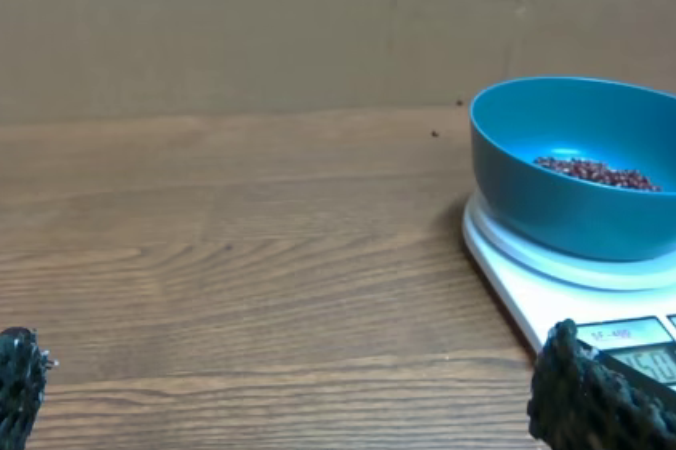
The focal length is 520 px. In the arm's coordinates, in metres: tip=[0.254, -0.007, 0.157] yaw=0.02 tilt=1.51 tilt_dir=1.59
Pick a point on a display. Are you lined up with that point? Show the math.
Display: at (652, 359)
Where the gripper would land if it went straight down: below the image
Error right in the image ~ 0.194 m
Error up in the image ~ 0.128 m
Image right, in the arm's axes = (cos(yaw), sin(yaw)) = (cos(0.02), sin(0.02)) = (1.000, 0.020)
Image up, in the arm's axes = (-sin(yaw), cos(yaw)) = (-0.020, 1.000)
Move = error right * image right + error up * image up = 0.194 * (1.000, 0.020) + 0.128 * (-0.020, 1.000) = (0.191, 0.132) m
Goal = tip + move = (0.254, -0.007) + (0.191, 0.132) = (0.445, 0.125) m
Length of the move = sqrt(0.191**2 + 0.132**2) = 0.232 m
Lined up (within 0.02 m)? 0.232 >= 0.02, so no
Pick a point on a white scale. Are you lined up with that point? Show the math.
White scale: at (670, 311)
Where the gripper would land if it went straight down: below the image
Error right in the image ~ 0.219 m
Error up in the image ~ 0.158 m
Image right, in the arm's axes = (cos(yaw), sin(yaw)) = (cos(0.02), sin(0.02)) = (1.000, 0.020)
Image up, in the arm's axes = (-sin(yaw), cos(yaw)) = (-0.020, 1.000)
Move = error right * image right + error up * image up = 0.219 * (1.000, 0.020) + 0.158 * (-0.020, 1.000) = (0.216, 0.162) m
Goal = tip + move = (0.254, -0.007) + (0.216, 0.162) = (0.470, 0.155) m
Length of the move = sqrt(0.216**2 + 0.162**2) = 0.270 m
Lined up (within 0.02 m)? 0.270 >= 0.02, so no
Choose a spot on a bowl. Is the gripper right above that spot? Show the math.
Bowl: at (617, 124)
Where the gripper would land if it went straight down: below the image
Error right in the image ~ 0.246 m
Error up in the image ~ 0.299 m
Image right, in the arm's axes = (cos(yaw), sin(yaw)) = (cos(0.02), sin(0.02)) = (1.000, 0.020)
Image up, in the arm's axes = (-sin(yaw), cos(yaw)) = (-0.020, 1.000)
Move = error right * image right + error up * image up = 0.246 * (1.000, 0.020) + 0.299 * (-0.020, 1.000) = (0.240, 0.304) m
Goal = tip + move = (0.254, -0.007) + (0.240, 0.304) = (0.494, 0.297) m
Length of the move = sqrt(0.240**2 + 0.304**2) = 0.387 m
Lined up (within 0.02 m)? 0.387 >= 0.02, so no
